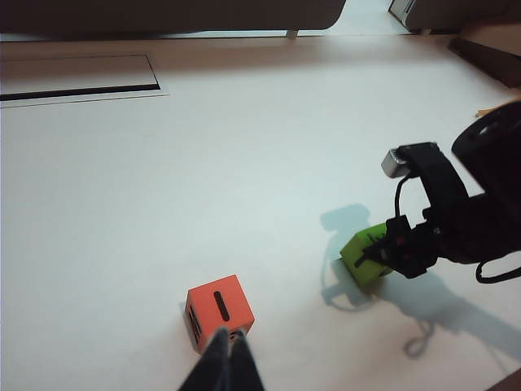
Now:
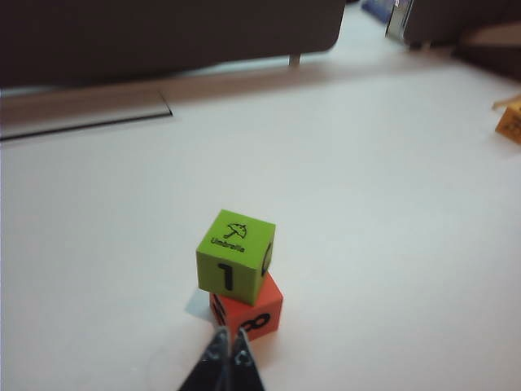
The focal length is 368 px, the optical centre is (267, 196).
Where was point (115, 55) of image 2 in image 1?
[103, 12]
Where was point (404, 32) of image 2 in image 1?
[406, 16]
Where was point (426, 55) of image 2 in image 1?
[424, 43]
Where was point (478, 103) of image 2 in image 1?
[462, 109]
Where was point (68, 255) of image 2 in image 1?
[52, 246]
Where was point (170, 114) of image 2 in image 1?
[158, 87]
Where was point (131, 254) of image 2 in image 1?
[114, 250]
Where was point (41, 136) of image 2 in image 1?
[21, 100]
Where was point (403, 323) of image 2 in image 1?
[355, 339]
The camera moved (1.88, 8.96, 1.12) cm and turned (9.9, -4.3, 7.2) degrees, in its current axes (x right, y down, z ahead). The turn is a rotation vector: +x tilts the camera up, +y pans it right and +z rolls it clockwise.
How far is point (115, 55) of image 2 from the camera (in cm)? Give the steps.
Match in image 1: (103, 12)
Lens distortion: small
With the camera's turn undone = (103, 12) rotated by (-9.9, 4.3, -7.2) degrees = (128, 108)
Shift in y = 108 - 55 = 53 px
Pixels from centre = 108 - 196 = -88 px
Depth = (focal length * move down - pixels from centre * move ahead) / shift = (368 * 8.96 - (-88) * 1.12) / 53 = (3297.28 - (-98.56)) / 53 = 3395.84 / 53 = 64.1 cm
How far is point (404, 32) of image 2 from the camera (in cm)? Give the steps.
Match in image 1: (406, 16)
Lens distortion: small
With the camera's turn undone = (406, 16) rotated by (-9.9, 4.3, -7.2) degrees = (408, 69)
Shift in y = 69 - 32 = 37 px
Pixels from centre = 69 - 196 = -127 px
Depth = (focal length * move down - pixels from centre * move ahead) / shift = (368 * 8.96 - (-127) * 1.12) / 37 = (3297.28 - (-142.24)) / 37 = 3439.52 / 37 = 93.0 cm
